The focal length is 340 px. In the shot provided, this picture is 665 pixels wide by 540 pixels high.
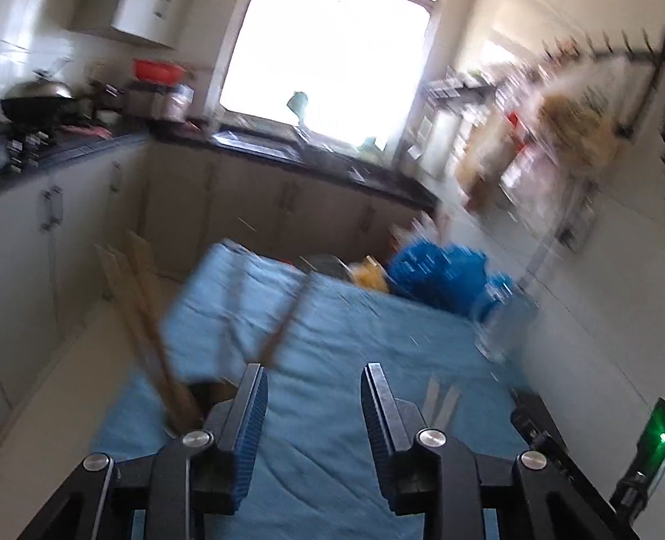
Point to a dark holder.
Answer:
[207,396]

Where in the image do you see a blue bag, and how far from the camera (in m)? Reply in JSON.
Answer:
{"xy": [436, 270], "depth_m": 0.976}

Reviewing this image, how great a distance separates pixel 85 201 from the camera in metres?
0.99

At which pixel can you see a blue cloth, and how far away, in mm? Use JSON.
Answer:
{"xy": [319, 470], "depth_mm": 327}

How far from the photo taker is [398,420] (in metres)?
0.09

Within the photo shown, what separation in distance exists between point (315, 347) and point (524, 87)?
93.8 cm

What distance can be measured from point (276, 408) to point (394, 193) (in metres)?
1.39

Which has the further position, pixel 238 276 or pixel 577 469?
pixel 238 276

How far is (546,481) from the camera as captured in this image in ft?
0.18

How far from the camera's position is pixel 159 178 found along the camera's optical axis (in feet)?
4.95

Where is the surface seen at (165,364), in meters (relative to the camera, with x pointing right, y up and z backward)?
(-0.119, -0.067, -0.217)

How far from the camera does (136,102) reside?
1.30 m

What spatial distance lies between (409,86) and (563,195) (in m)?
1.47

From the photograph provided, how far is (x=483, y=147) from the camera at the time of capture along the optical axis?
110.9 centimetres

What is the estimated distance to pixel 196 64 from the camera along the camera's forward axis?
1727mm

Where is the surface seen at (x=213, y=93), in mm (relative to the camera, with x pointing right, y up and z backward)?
(-719, 1105, -1829)

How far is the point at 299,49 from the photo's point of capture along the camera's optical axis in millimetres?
1832

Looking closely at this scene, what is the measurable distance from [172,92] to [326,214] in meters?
0.98

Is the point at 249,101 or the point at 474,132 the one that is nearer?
the point at 474,132
